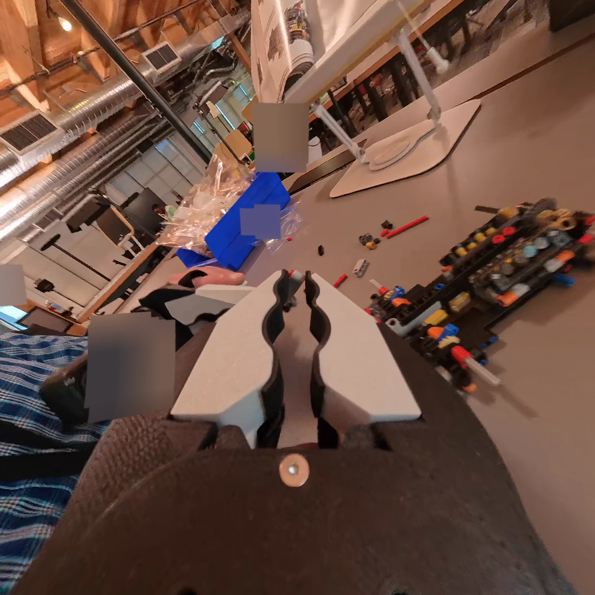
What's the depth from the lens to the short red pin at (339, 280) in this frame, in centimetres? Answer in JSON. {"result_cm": 30.2}
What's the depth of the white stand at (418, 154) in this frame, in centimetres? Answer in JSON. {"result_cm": 38.0}
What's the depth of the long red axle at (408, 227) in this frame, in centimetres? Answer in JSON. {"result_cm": 28.7}
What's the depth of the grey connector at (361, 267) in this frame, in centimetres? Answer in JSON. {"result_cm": 29.3}
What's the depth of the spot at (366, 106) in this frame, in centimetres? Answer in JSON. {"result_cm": 384.5}
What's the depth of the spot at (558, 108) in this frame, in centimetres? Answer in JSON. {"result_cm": 26.0}
